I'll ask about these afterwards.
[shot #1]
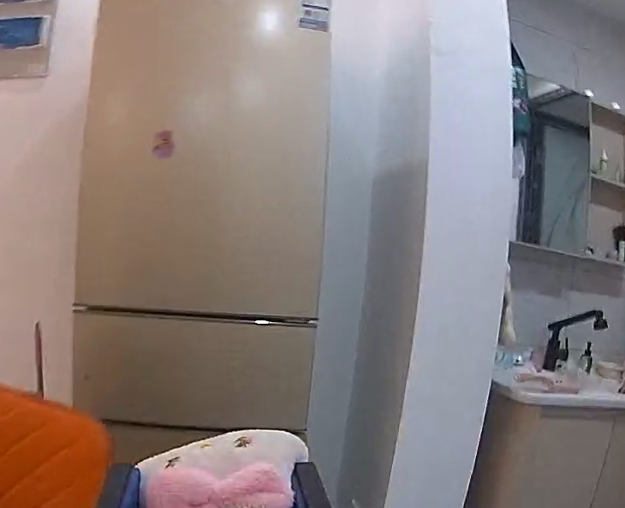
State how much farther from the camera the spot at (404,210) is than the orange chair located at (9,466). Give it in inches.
34.3 inches
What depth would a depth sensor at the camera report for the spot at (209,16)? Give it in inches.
42.1 inches
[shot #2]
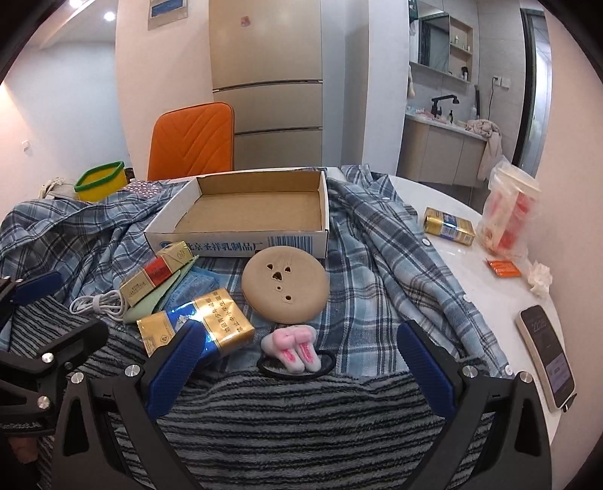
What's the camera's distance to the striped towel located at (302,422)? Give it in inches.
4.2 inches
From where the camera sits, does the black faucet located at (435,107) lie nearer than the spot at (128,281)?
no
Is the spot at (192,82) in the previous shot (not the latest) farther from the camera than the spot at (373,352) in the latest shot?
yes
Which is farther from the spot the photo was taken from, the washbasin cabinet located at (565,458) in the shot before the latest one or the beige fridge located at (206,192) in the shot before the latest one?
the washbasin cabinet
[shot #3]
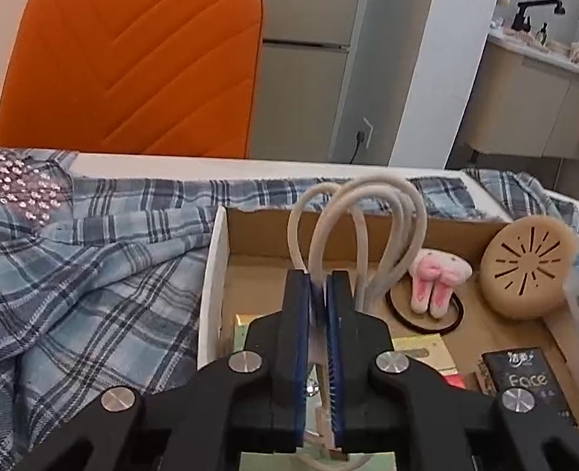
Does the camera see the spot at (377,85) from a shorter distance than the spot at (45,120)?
no
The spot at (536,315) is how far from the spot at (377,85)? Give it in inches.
49.2 inches
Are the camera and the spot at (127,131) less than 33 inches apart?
yes
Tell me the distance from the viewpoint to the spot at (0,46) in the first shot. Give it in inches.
56.7 inches
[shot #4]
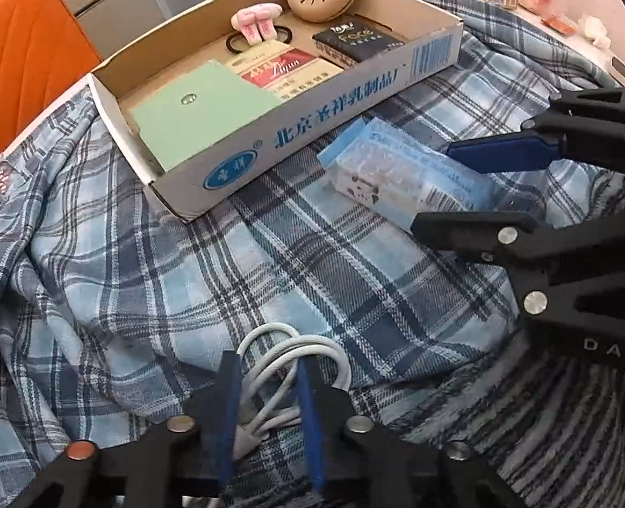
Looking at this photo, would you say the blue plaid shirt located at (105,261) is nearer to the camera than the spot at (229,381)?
no
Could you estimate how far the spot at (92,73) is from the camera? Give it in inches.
8.0 inches
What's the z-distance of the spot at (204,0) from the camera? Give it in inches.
38.0 inches
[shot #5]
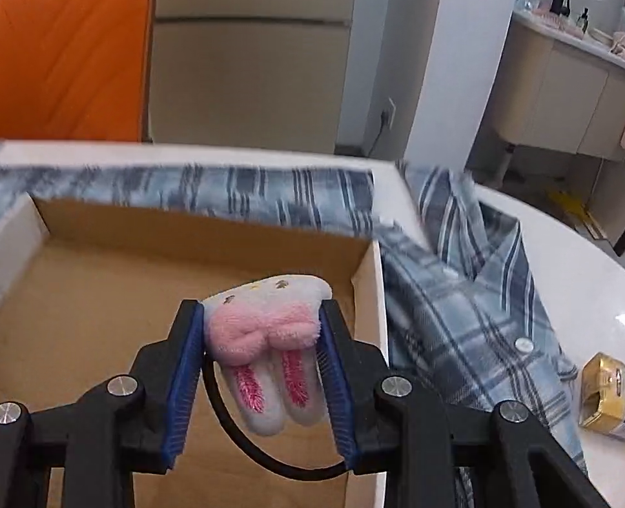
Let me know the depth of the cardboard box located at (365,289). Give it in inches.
9.0 inches
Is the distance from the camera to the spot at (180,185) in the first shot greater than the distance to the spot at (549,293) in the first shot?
no
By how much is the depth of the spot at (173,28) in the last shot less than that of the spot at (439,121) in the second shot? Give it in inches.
14.2 inches
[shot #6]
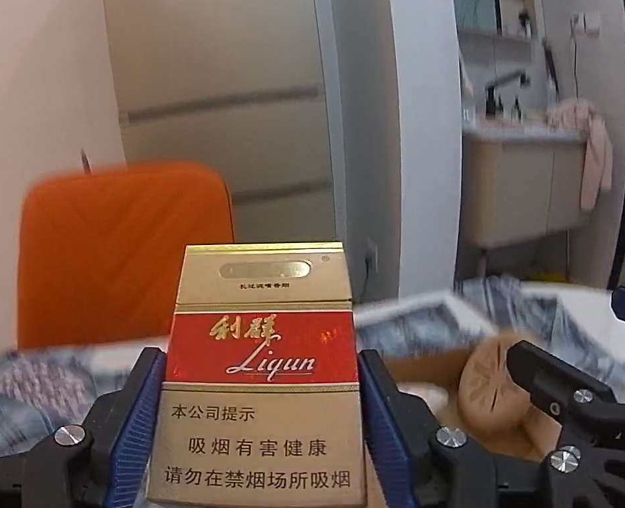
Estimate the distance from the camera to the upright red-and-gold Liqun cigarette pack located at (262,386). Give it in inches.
4.1 inches
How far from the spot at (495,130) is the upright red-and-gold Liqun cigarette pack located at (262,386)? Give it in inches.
56.6 inches
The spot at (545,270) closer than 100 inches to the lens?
yes
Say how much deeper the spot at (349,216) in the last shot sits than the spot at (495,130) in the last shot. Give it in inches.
15.9 inches
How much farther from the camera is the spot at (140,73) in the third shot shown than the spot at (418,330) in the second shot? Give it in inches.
12.2 inches
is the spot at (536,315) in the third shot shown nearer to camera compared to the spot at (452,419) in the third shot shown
no
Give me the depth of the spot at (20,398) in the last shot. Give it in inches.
10.9 inches
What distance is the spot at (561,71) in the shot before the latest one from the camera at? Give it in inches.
38.9 inches
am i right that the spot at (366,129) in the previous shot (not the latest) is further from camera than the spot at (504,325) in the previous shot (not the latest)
yes
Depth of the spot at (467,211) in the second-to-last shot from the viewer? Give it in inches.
12.3 inches
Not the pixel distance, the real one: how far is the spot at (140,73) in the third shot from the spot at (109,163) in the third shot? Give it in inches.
4.7 inches
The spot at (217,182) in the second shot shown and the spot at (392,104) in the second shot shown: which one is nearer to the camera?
the spot at (217,182) in the second shot shown
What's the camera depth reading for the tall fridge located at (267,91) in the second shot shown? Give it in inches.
34.2 inches
